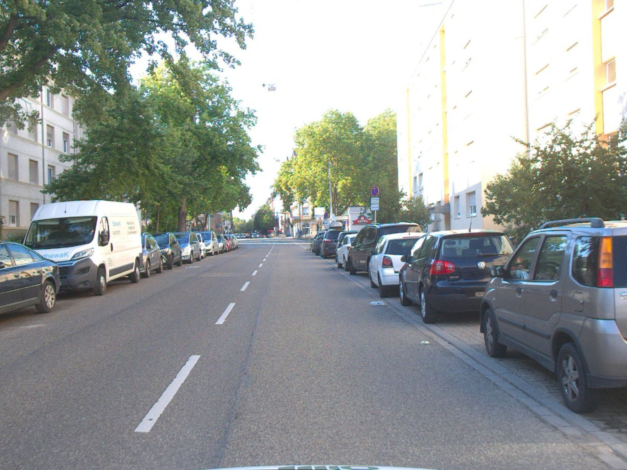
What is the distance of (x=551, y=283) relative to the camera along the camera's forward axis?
6056 mm

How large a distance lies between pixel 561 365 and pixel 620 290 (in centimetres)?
111

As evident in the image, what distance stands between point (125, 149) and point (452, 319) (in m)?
28.1

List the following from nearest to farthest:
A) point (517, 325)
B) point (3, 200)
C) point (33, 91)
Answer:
point (517, 325) → point (33, 91) → point (3, 200)

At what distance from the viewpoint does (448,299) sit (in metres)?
10.3

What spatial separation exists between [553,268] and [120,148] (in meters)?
32.7

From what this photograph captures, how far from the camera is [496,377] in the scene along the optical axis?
265 inches

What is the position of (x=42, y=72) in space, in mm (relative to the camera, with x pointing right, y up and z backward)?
(-8822, 5038, -20339)

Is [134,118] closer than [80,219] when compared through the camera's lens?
No

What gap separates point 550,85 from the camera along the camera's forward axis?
30.5 metres

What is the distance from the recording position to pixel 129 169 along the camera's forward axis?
36634 mm

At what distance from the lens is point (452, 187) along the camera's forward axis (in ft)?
138

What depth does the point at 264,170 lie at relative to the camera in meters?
60.2

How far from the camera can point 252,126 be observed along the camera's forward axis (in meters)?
63.8

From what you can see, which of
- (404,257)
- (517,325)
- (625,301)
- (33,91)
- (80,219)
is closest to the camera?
(625,301)

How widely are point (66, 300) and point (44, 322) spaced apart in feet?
14.1

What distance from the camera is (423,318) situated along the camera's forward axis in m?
11.0

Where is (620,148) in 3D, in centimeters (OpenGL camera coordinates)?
(1132, 306, -2367)

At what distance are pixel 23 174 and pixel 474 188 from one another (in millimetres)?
30538

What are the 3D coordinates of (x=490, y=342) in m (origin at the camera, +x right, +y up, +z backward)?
(2.22, -1.29, -8.03)

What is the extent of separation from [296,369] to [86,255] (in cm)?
1020

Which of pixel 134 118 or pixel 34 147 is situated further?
pixel 34 147

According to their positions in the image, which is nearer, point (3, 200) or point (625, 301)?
point (625, 301)
